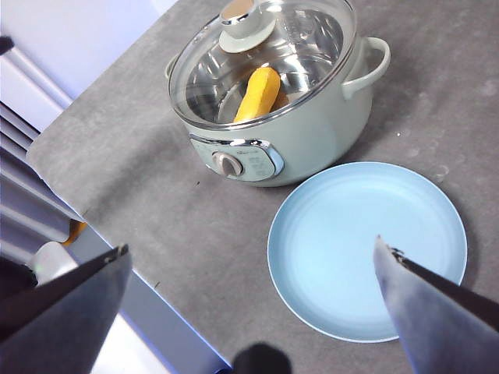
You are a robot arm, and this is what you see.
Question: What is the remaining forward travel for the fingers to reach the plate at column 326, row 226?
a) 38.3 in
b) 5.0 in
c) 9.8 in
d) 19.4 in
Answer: c

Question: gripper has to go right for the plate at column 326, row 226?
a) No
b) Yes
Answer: b

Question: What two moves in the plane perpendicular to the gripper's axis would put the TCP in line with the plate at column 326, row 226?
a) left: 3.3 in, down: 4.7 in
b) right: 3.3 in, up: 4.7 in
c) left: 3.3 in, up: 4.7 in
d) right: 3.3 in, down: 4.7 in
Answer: d

